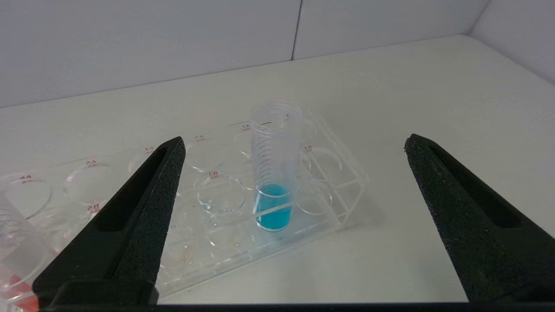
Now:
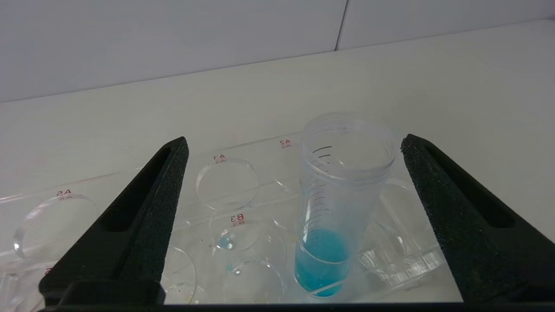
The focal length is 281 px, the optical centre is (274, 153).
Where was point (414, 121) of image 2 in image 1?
[349, 116]
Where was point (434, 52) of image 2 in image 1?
[368, 62]
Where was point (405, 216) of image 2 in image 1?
[337, 182]
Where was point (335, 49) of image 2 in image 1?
[292, 59]
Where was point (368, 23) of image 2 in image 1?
[315, 39]
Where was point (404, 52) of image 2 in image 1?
[345, 62]
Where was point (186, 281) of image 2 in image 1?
[178, 230]
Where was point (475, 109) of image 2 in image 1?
[396, 106]
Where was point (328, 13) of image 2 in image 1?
[281, 32]
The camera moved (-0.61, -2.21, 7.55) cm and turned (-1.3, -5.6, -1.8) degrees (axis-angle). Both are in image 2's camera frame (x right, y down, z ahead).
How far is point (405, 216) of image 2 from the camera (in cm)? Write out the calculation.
Same point in image 1: (337, 182)
Lens distortion: small
Without the rotation = (337, 182) rotated by (1.3, 5.6, 1.8) degrees = (366, 179)
Disparity in x = 366 − 405 = -39 px
Pixels from centre = 366 − 274 = 92 px
Depth = (focal length × move right − pixels from centre × move ahead) ÷ disparity = (281 × (-0.61) − 92 × 7.55) ÷ (-39) = (-171.41 − 694.6) ÷ (-39) = -866.01 ÷ (-39) = 22.2 cm
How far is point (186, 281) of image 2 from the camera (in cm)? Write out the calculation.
Same point in image 1: (178, 230)
Lens distortion: small
Without the rotation = (178, 230) rotated by (1.3, 5.6, 1.8) degrees = (206, 219)
Disparity in y = 219 − 281 = -62 px
Pixels from centre = 219 − 153 = 66 px
Depth = (focal length × move down − pixels from centre × move ahead) ÷ disparity = (281 × (-2.21) − 66 × 7.55) ÷ (-62) = (-621.01 − 498.3) ÷ (-62) = -1119.31 ÷ (-62) = 18.1 cm
